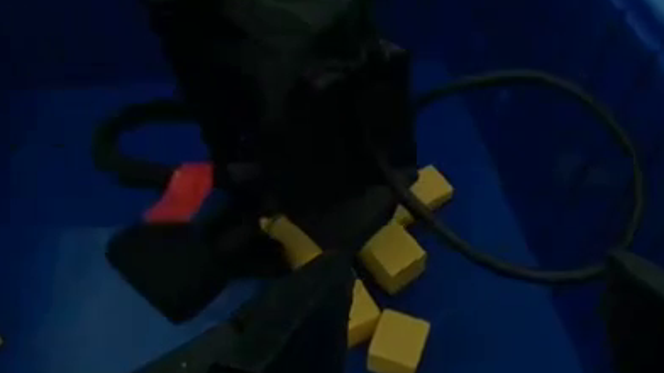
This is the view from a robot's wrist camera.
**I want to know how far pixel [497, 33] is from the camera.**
About 40.0 cm

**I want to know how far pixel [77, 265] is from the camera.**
About 39.1 cm

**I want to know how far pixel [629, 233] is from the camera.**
About 26.0 cm

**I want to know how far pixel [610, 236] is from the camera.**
About 28.8 cm

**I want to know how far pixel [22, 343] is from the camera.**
About 35.8 cm

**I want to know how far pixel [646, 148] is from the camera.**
About 24.8 cm

